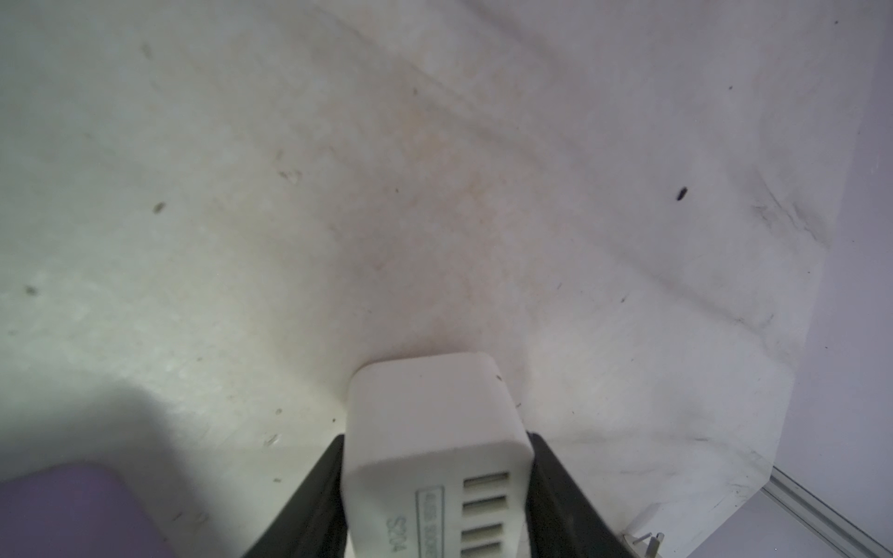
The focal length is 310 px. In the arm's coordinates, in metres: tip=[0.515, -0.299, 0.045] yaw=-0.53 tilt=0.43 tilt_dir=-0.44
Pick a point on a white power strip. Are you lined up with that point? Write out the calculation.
White power strip: at (435, 410)
Where the gripper would land: (441, 452)
Offset right in the image ≈ -0.003 m
Offset up in the image ≈ 0.021 m
Image right, in the arm's axes = (cos(yaw), sin(yaw)) = (cos(-0.53), sin(-0.53)) = (0.863, -0.506)
Image up, in the arm's axes = (-sin(yaw), cos(yaw)) = (0.506, 0.863)
Move = offset right * image right + offset up * image up = -0.003 * (0.863, -0.506) + 0.021 * (0.506, 0.863) = (0.008, 0.020) m
New position = tip + move = (0.515, -0.299) + (0.008, 0.020) = (0.523, -0.279) m
Distance to move = sqrt(0.008^2 + 0.020^2) = 0.022 m
Lined up (within 0.02 m)? 0.022 >= 0.02, so no
